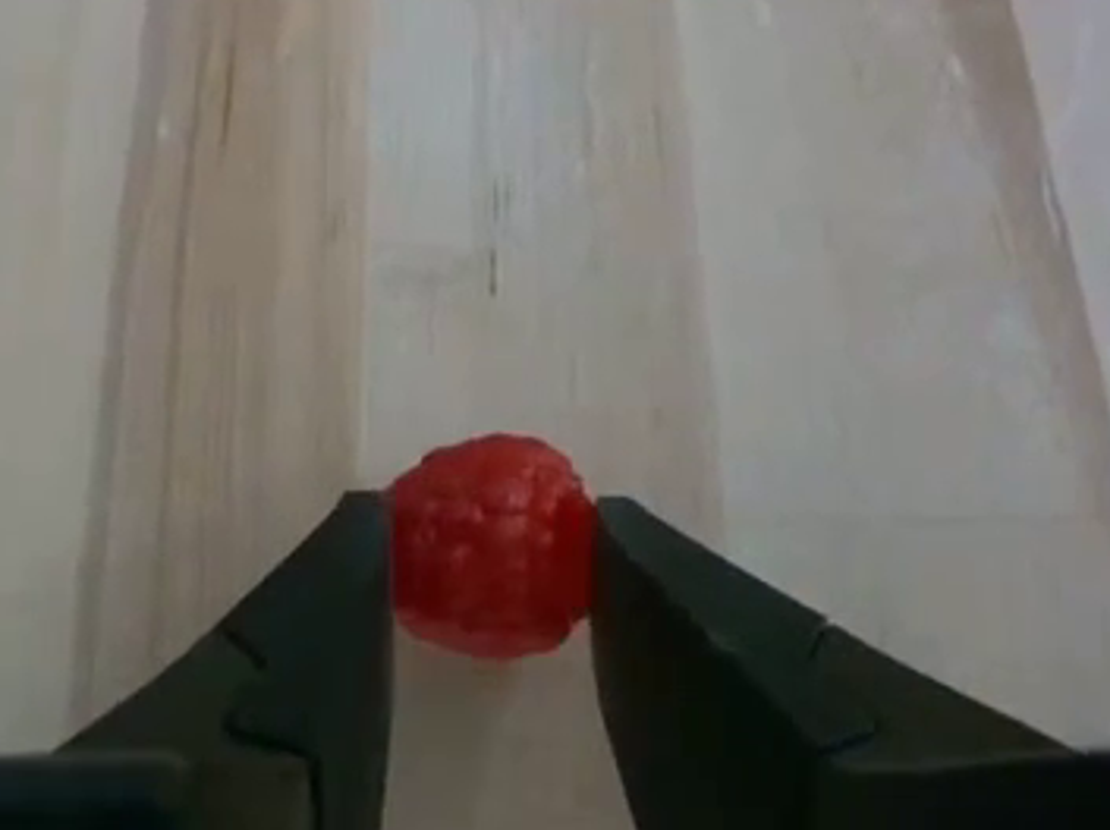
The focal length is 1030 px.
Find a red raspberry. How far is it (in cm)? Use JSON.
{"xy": [495, 514], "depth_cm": 10.4}
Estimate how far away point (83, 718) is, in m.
0.121
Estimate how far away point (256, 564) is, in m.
0.125
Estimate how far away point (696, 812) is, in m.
0.079
